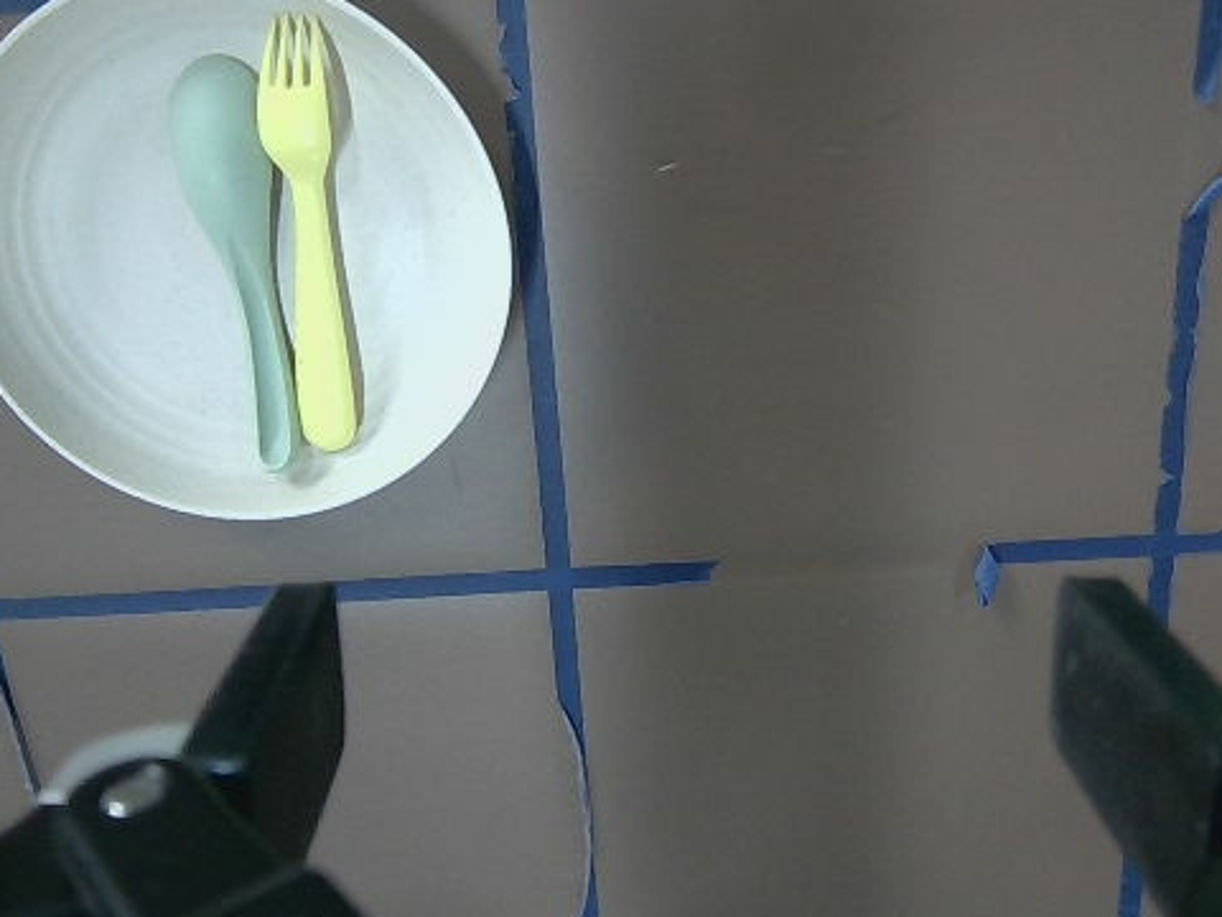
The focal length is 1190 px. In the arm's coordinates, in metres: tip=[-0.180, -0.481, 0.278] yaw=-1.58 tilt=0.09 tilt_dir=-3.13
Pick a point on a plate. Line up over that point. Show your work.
Plate: at (92, 299)
Where the gripper would land: (655, 198)
Gap right in the picture ≈ -0.207 m
Gap up in the picture ≈ -0.033 m
Picture right, in the arm's axes = (cos(yaw), sin(yaw)) = (cos(-1.58), sin(-1.58)) = (-0.009, -1.000)
Picture up, in the arm's axes = (-sin(yaw), cos(yaw)) = (1.000, -0.009)
Move = gap right · picture right + gap up · picture up = -0.207 · (-0.009, -1.000) + (-0.033) · (1.000, -0.009) = (-0.031, 0.207) m
New position = tip + move = (-0.180, -0.481) + (-0.031, 0.207) = (-0.211, -0.274) m
Length of the move = √((-0.031)² + 0.207²) = 0.209 m
Lined up to begin with (within 0.02 m)? 0.209 ≥ 0.02, so no
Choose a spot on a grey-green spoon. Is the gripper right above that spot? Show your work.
Grey-green spoon: at (222, 164)
Where the gripper would land: (655, 198)
Gap right in the picture ≈ -0.149 m
Gap up in the picture ≈ 0.019 m
Picture right, in the arm's axes = (cos(yaw), sin(yaw)) = (cos(-1.58), sin(-1.58)) = (-0.009, -1.000)
Picture up, in the arm's axes = (-sin(yaw), cos(yaw)) = (1.000, -0.009)
Move = gap right · picture right + gap up · picture up = -0.149 · (-0.009, -1.000) + 0.019 · (1.000, -0.009) = (0.020, 0.149) m
New position = tip + move = (-0.180, -0.481) + (0.020, 0.149) = (-0.160, -0.332) m
Length of the move = √(0.020² + 0.149²) = 0.150 m
Lined up (within 0.02 m)? 0.150 ≥ 0.02, so no
